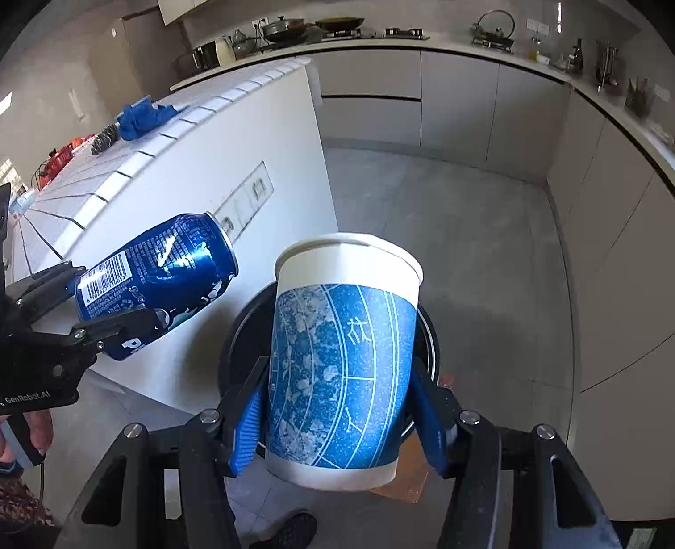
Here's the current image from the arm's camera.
What's the camera depth reading for the spot at (417, 252)?
Its depth is about 116.5 centimetres.
Depth order question: does the spot at (125, 254) come after the spot at (531, 351) going away from the camera? Write 1 for yes and 0 for no.
0
What's the depth to the spot at (408, 196)?
About 139.6 centimetres from the camera.
At what distance from the camera does the spot at (243, 202) appear?
45.3 centimetres or so.
Straight-line distance, the spot at (243, 202) to the spot at (408, 196)?
It comes to 112.5 centimetres.
camera to the spot at (189, 190) distance pls
32.5 centimetres.
What's the z-distance of the spot at (394, 62) from the camera?
Roughly 115.3 centimetres.
The spot at (394, 62) from the spot at (125, 254), distance?
Just about 160.8 centimetres.
